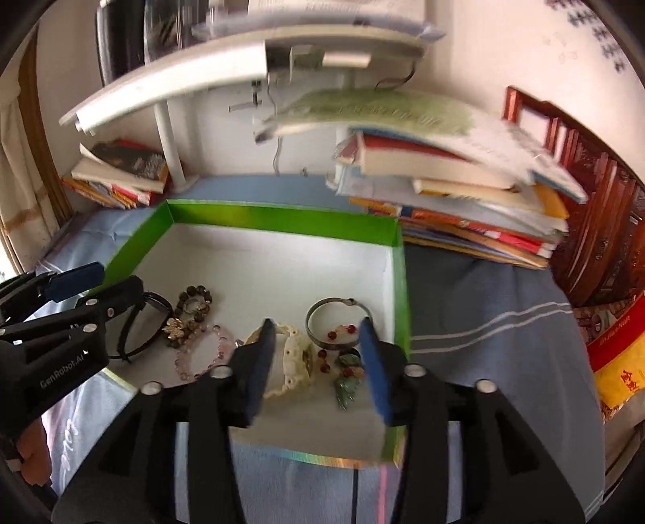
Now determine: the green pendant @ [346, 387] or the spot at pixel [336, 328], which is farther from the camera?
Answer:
the spot at pixel [336, 328]
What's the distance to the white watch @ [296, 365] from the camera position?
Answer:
16.2 cm
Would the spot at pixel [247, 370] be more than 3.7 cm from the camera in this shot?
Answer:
yes
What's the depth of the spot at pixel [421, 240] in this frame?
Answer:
28.5 cm
